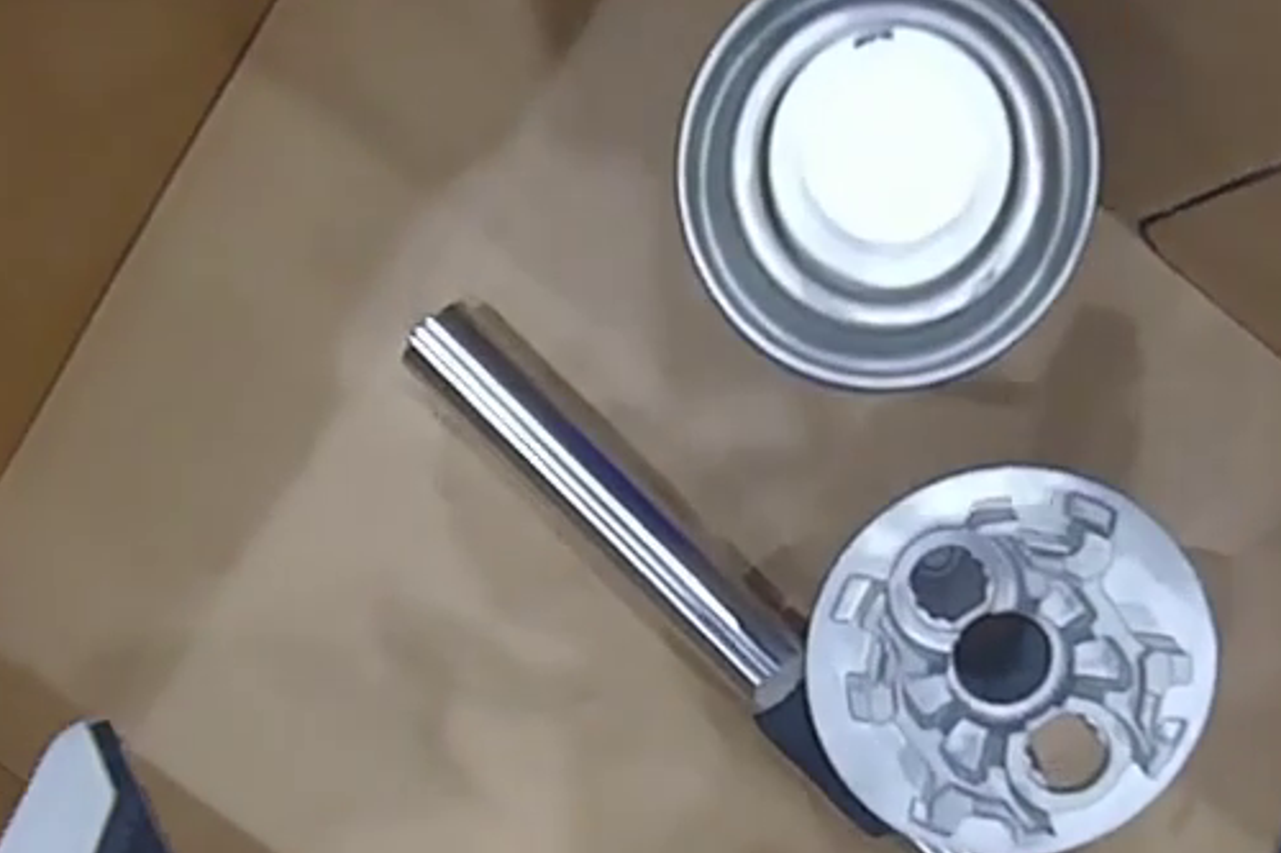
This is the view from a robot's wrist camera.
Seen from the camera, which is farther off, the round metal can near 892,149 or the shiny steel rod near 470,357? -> The shiny steel rod
